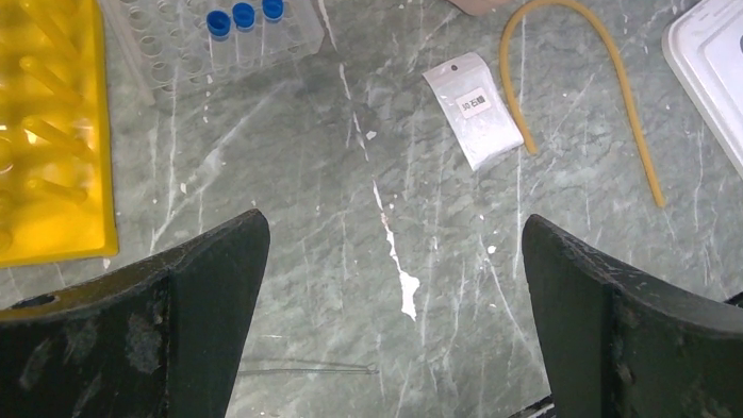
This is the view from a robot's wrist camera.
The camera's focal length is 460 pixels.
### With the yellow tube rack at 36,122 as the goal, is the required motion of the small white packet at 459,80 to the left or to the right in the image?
left

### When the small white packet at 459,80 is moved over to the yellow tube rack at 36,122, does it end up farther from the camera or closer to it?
closer

